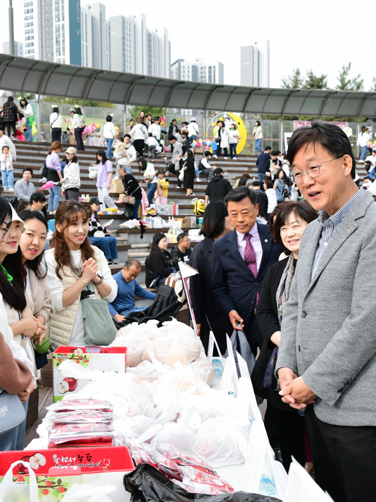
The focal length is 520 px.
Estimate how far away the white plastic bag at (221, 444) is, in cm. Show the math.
Opposite edges: (193, 442), (247, 442)
True size ~ 24.8 cm
Size in the image = 247 - 193 = 54 px
Distance = focal length * true size / size in the image = 520 * 24.8 / 54 = 238.8 cm
